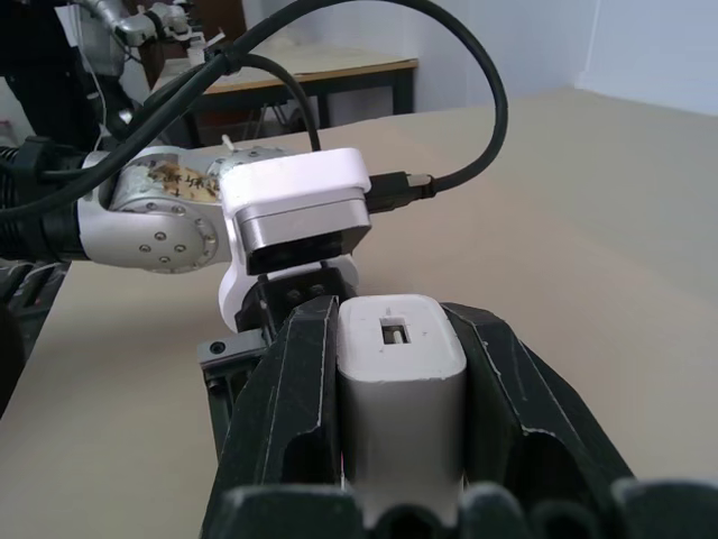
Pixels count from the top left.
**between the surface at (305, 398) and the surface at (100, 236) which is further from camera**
surface at (100, 236)

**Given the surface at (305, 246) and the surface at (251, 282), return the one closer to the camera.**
surface at (305, 246)

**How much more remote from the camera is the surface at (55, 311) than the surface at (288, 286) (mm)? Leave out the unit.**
141

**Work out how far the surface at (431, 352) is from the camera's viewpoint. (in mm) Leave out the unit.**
76

